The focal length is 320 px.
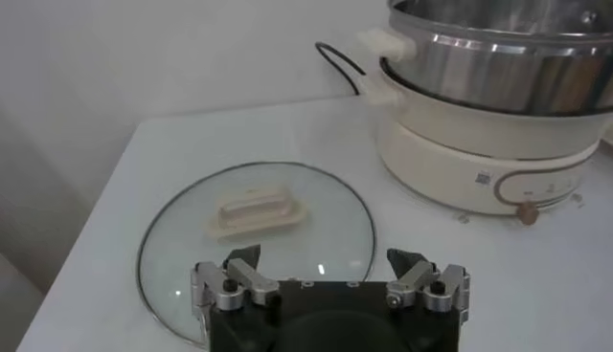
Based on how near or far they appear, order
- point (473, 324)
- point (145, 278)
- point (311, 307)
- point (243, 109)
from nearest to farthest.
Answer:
point (311, 307)
point (473, 324)
point (145, 278)
point (243, 109)

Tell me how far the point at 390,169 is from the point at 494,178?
14.2 cm

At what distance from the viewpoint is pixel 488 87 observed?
0.304 m

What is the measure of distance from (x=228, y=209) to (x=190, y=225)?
7.4cm

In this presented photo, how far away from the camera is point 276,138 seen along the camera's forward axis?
1.843 feet

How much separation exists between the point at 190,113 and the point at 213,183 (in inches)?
9.99

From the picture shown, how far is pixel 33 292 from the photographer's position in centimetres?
68.8

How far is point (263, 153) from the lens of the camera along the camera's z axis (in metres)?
0.526

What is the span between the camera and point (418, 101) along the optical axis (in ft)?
1.186

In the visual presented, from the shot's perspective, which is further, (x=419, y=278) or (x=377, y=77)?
(x=377, y=77)

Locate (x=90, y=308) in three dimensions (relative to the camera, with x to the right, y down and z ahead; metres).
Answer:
(-0.230, 0.138, 0.329)

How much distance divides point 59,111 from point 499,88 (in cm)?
74.1

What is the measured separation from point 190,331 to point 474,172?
34.9 cm

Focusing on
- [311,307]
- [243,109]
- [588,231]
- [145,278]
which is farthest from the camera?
[243,109]

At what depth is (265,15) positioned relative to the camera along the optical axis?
0.563m

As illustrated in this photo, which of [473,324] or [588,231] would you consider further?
[588,231]

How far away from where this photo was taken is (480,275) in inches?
13.34

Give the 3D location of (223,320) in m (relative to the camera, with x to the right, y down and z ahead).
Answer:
(-0.037, 0.062, 0.136)

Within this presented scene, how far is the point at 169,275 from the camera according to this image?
349mm

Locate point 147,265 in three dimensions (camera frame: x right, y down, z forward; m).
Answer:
(-0.185, 0.102, 0.362)

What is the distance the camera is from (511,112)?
1.007ft

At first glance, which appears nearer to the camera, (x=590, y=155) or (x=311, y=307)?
(x=311, y=307)

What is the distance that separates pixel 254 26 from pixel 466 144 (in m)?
0.427
